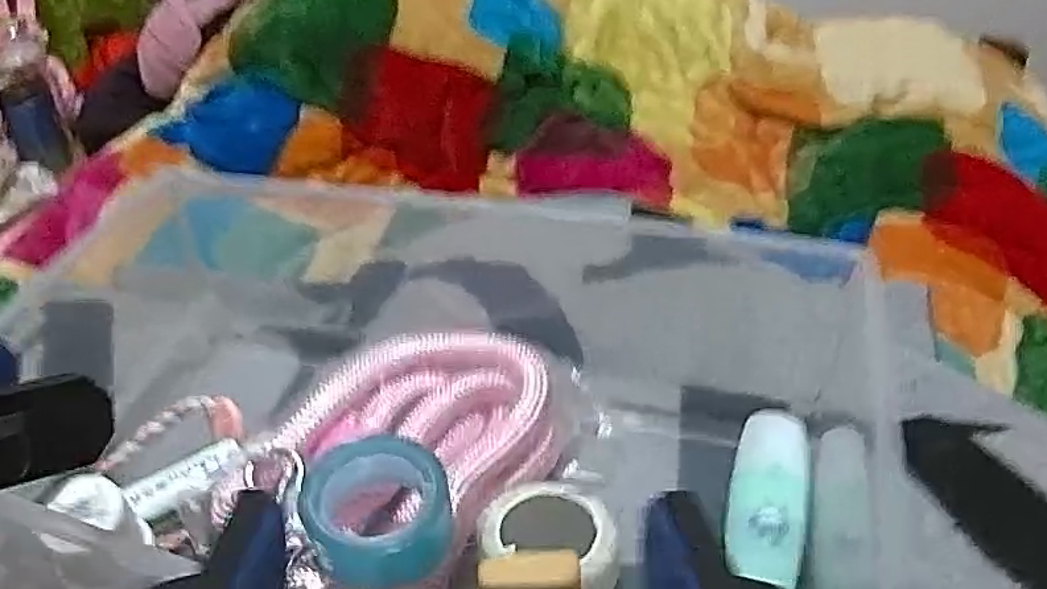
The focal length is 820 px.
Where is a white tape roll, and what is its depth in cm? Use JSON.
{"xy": [538, 517], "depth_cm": 22.0}
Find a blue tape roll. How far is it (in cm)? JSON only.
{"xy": [376, 469], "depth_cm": 20.9}
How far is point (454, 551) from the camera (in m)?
0.216
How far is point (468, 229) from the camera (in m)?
0.266
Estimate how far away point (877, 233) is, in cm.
53.0
